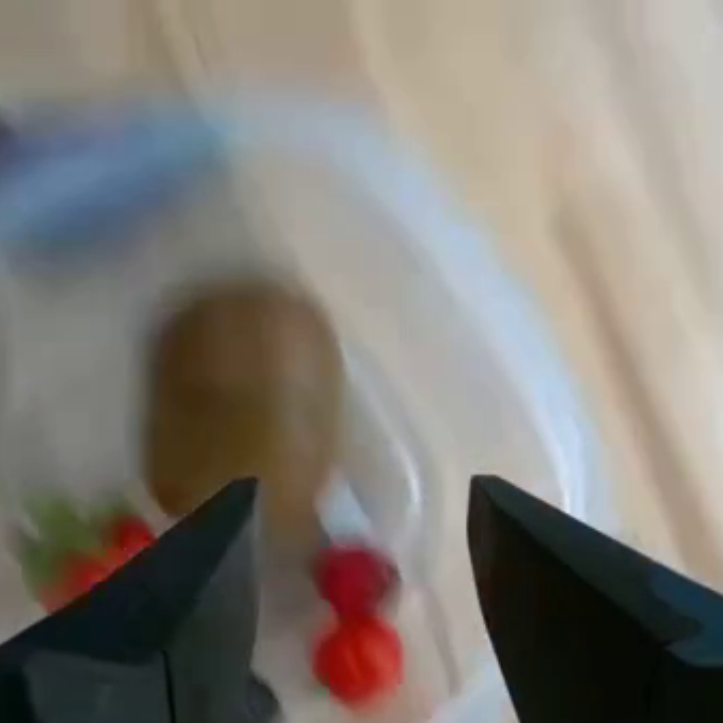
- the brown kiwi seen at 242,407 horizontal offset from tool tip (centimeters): left: 2.8
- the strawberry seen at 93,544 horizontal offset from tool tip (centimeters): left: 7.2
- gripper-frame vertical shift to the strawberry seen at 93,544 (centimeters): down: 5.4
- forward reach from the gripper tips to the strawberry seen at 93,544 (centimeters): 7.1
